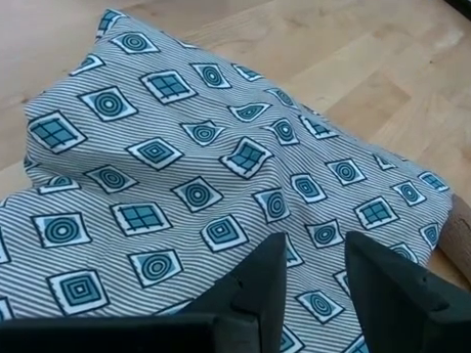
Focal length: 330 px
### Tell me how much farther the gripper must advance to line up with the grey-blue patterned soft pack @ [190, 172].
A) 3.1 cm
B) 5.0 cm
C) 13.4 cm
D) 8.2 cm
B

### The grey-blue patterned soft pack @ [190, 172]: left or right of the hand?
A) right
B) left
B

